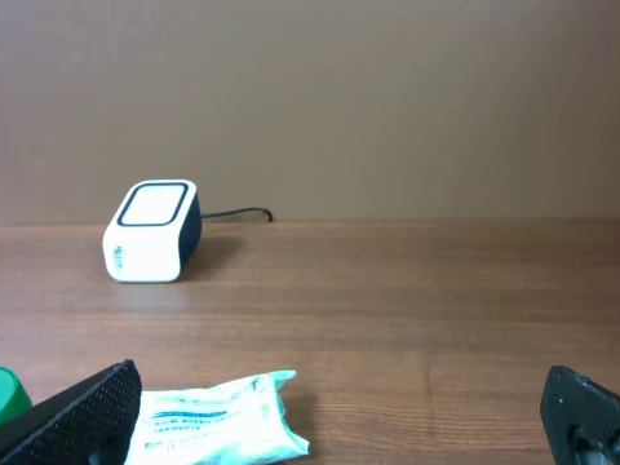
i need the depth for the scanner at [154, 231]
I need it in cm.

48.8 cm

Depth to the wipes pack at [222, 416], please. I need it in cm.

28.5 cm

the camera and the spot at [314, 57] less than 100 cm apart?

yes

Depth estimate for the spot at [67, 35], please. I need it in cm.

55.7 cm

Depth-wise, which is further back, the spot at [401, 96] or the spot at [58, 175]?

the spot at [58, 175]

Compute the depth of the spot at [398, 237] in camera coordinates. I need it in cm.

57.4 cm

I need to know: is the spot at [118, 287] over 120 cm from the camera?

no

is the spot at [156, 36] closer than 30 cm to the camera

no

